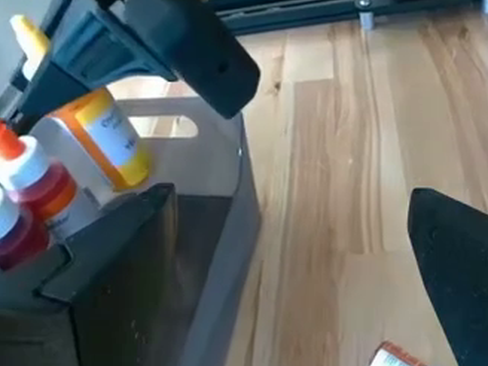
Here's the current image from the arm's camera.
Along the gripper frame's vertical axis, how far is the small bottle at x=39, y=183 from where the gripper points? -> 2.0in down
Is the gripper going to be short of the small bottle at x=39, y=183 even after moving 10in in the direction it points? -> no
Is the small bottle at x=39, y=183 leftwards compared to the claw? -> yes
